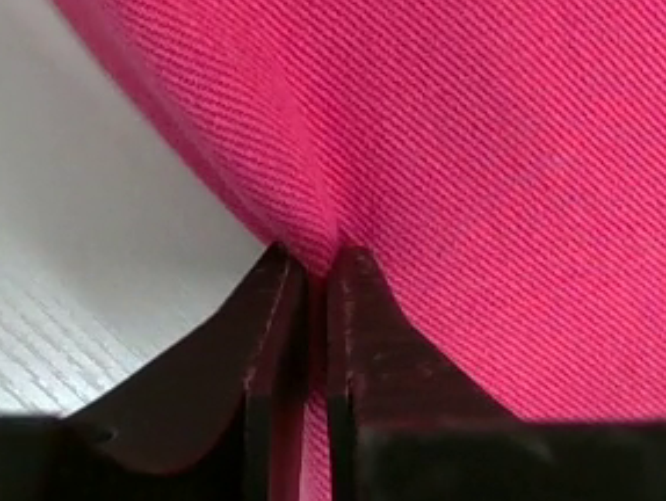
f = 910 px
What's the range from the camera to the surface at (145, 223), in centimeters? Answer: around 14 centimeters
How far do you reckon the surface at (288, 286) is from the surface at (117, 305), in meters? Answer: around 0.04 meters
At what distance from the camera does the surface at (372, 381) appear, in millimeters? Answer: around 89 millimeters
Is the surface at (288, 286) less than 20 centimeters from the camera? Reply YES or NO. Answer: YES
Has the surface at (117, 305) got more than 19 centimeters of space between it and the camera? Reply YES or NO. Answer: NO
